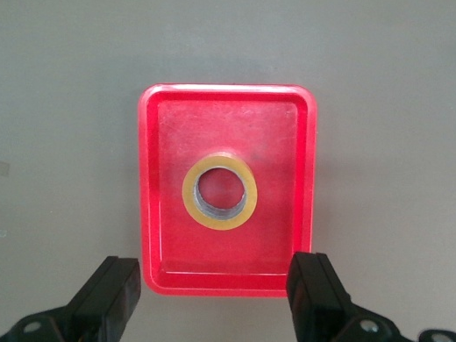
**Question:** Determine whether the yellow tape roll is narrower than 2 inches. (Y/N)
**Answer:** N.

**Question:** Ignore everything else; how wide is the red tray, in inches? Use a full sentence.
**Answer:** From the image, the width of the red tray is estimated at 10.3 inches.

